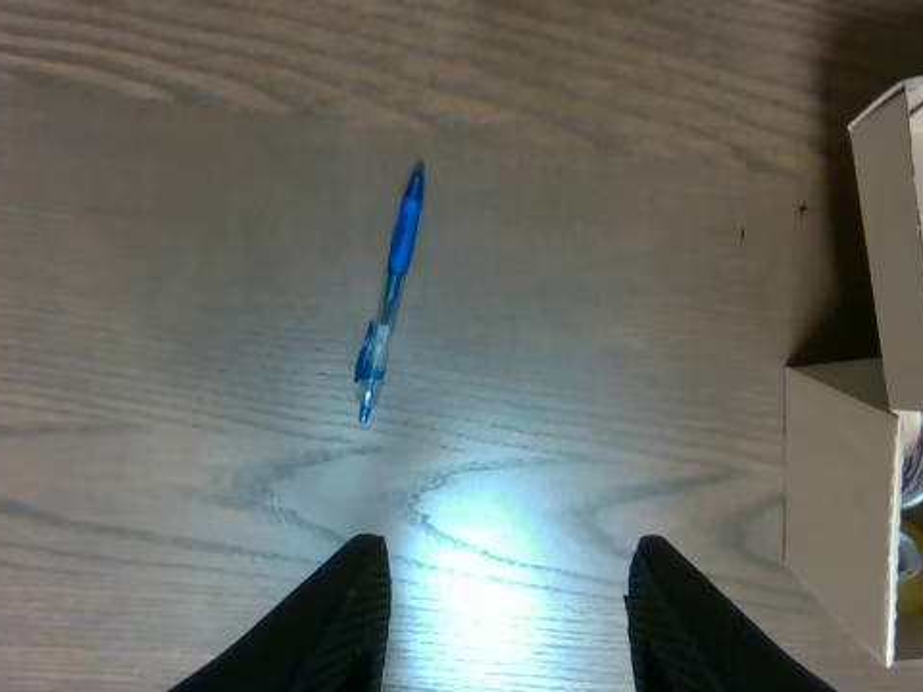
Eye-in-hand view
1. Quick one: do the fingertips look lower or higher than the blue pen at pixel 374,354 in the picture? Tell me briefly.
The fingertips are lower in the picture.
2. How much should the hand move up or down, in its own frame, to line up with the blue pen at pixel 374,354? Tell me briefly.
Move the gripper 8.7 centimeters down.
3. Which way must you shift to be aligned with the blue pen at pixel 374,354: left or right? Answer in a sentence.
Relative to the gripper, the blue pen at pixel 374,354 is on the left.
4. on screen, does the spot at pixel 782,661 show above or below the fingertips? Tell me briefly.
The spot at pixel 782,661 appears below the fingertips in the camera image.
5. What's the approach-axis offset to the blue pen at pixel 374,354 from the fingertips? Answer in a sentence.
Along where the gripper points, the separation between its tips and the blue pen at pixel 374,354 is 24.4 centimeters.
